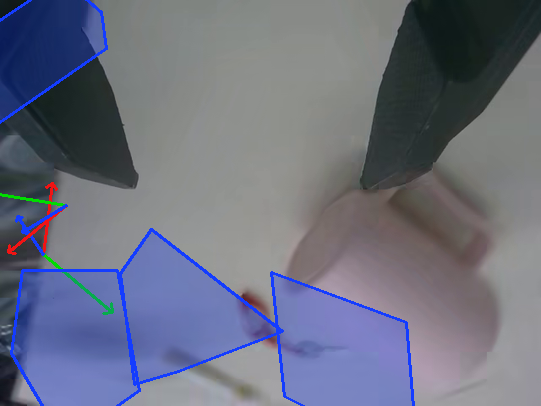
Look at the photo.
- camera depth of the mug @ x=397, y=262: 164 millimeters
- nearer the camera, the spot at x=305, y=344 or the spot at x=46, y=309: The spot at x=305, y=344
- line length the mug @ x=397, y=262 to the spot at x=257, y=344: 213 millimeters
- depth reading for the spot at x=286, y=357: 333 millimeters
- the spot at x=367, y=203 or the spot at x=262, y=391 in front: The spot at x=367, y=203
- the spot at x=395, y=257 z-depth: 164 millimeters
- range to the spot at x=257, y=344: 329 millimeters
